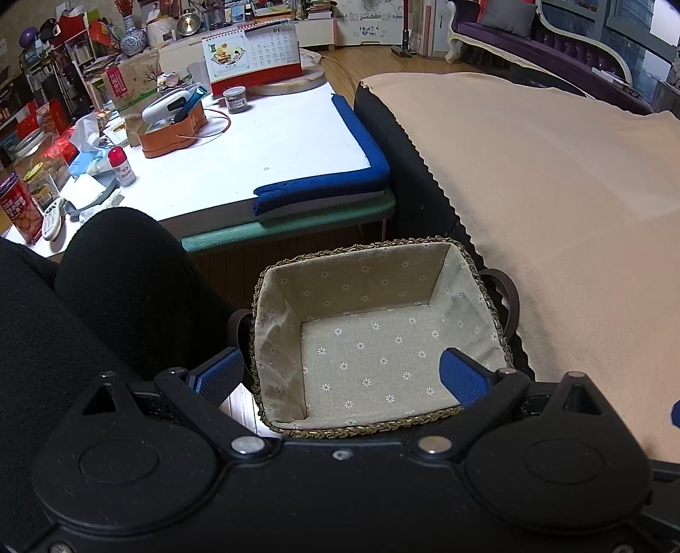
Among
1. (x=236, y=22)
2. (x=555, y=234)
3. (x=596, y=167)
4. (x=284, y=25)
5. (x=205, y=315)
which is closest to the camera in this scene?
(x=205, y=315)

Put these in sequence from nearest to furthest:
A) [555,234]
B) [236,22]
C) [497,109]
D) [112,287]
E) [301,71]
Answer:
[112,287] → [555,234] → [497,109] → [301,71] → [236,22]

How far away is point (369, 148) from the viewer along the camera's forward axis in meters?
0.52

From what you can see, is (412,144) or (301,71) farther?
(301,71)

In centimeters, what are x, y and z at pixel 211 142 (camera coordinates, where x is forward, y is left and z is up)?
(58.8, 27.8, 28.4)

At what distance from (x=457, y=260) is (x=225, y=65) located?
2.401 ft

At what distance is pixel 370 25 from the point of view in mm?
2061

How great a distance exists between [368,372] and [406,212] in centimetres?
26.1

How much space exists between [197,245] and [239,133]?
0.929ft

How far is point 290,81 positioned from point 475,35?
1.73m

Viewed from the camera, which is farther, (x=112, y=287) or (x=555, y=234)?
(x=555, y=234)

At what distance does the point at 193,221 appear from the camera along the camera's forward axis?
0.46 meters

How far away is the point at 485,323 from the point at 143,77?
85.1 cm

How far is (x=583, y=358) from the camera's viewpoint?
0.704ft

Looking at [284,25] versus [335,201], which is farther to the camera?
[284,25]

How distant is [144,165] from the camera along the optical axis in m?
0.56

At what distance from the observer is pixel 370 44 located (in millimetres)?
2218

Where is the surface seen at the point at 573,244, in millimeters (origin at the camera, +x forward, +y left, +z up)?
(269, -242, 34)

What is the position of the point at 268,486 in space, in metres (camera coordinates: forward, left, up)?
(0.048, 0.014, -0.038)

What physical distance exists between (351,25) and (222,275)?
8.541ft

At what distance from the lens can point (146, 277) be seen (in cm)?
17.0

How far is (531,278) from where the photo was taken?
0.27 meters

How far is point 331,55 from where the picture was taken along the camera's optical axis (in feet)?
6.88
